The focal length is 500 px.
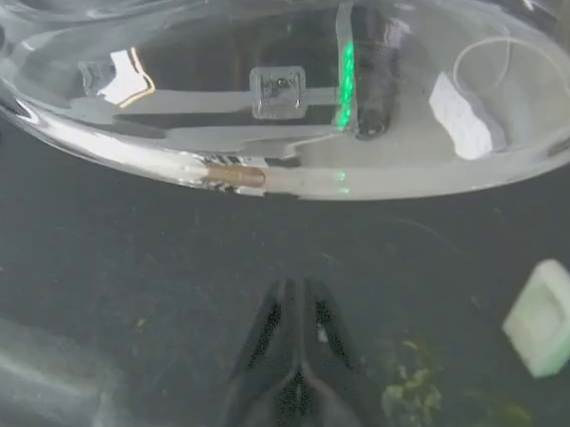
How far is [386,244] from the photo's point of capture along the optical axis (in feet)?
0.477

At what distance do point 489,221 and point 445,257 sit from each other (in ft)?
0.076

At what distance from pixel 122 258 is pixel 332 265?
5.9 cm

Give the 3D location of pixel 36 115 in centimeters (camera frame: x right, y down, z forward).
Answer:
(-9.0, -3.5, 18.3)

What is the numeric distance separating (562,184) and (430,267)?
65 millimetres

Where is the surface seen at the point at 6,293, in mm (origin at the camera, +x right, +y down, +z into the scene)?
(-72, 21, 125)

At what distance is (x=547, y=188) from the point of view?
166mm

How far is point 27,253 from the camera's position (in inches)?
5.45

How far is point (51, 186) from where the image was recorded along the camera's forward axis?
6.32 inches

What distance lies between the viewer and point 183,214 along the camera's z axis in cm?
15.4

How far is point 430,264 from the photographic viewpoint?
0.140 meters

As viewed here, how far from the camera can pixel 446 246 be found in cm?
14.6

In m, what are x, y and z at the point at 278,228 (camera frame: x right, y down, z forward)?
(-0.002, 0.004, 0.150)

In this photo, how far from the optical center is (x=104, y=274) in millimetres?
134

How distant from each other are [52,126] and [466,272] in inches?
5.86

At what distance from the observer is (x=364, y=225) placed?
15.1 centimetres

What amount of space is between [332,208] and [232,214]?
3.1 cm
